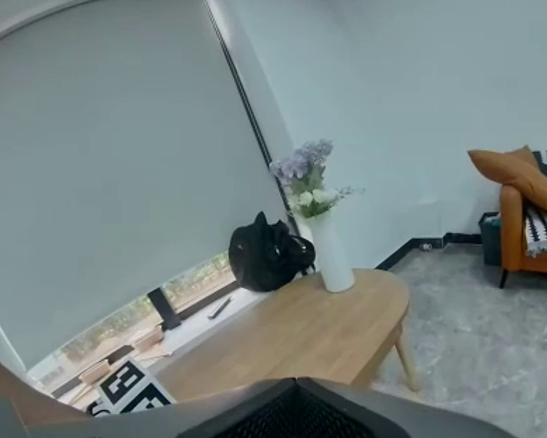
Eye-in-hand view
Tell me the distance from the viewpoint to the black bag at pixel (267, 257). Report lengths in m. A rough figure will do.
0.96
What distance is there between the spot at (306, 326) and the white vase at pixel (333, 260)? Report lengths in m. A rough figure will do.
0.20
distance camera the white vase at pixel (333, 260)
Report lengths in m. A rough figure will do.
0.58
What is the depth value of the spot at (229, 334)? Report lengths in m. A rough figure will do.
0.59
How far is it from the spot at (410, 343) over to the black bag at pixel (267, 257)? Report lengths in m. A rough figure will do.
0.77
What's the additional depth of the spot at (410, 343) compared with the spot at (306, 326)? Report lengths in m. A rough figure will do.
0.24
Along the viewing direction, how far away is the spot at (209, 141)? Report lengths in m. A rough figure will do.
1.19
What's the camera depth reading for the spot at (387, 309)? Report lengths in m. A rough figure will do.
0.41
